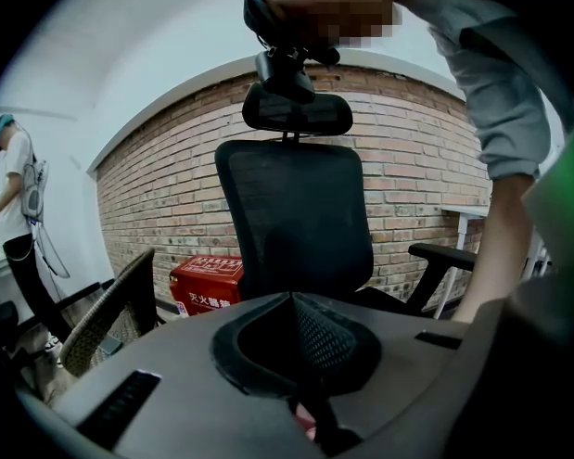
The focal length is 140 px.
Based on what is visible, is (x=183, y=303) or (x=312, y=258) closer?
(x=312, y=258)

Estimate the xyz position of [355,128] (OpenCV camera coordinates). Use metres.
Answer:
(0.330, -0.489, 0.542)

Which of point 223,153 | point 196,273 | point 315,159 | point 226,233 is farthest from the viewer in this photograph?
point 226,233

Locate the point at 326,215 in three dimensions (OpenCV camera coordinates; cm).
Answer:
(14.1, -4.9, 48.2)

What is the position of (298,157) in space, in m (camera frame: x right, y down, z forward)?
(0.040, -0.263, 0.471)

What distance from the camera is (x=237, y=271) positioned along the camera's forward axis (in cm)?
57.3

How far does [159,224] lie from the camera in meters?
0.771

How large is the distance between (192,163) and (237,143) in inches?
17.95

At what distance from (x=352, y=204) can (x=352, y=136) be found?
0.354 metres

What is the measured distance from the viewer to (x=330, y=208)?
48.6 centimetres

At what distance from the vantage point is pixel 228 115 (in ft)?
1.913

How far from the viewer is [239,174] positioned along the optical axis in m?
0.405

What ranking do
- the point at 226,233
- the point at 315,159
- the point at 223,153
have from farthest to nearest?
the point at 226,233, the point at 315,159, the point at 223,153

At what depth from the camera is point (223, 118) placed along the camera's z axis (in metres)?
0.589

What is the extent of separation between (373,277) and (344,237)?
388 millimetres

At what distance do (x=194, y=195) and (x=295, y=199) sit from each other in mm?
600

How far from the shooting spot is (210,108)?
1.909 feet

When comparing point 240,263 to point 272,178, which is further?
point 240,263

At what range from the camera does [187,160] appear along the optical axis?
0.658 meters

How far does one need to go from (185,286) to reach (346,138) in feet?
3.420

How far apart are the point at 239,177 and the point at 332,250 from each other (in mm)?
393

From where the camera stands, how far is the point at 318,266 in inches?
18.03

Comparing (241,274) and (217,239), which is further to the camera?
(217,239)
